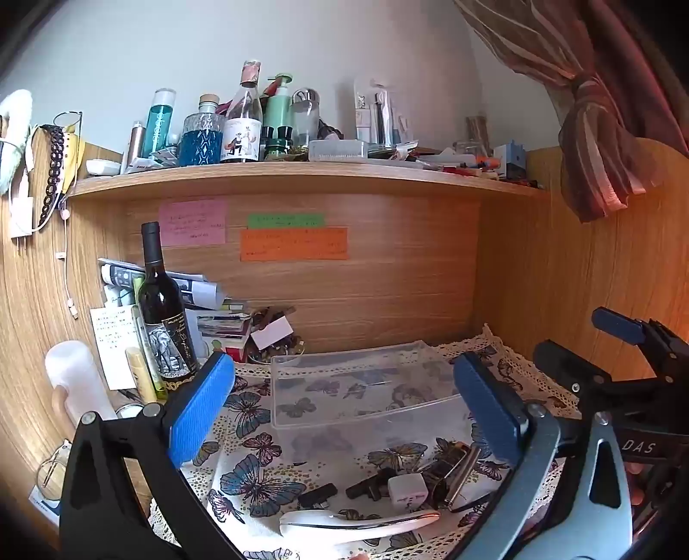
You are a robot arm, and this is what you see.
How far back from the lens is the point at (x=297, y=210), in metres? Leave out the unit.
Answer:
0.480
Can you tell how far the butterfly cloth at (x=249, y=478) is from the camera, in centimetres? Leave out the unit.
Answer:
22.4
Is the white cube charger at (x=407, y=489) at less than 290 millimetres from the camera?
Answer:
Yes.
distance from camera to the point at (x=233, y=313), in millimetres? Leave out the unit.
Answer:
409
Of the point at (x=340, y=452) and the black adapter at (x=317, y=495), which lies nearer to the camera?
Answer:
black adapter at (x=317, y=495)
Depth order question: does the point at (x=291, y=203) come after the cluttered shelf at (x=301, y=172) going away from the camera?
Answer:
Yes.
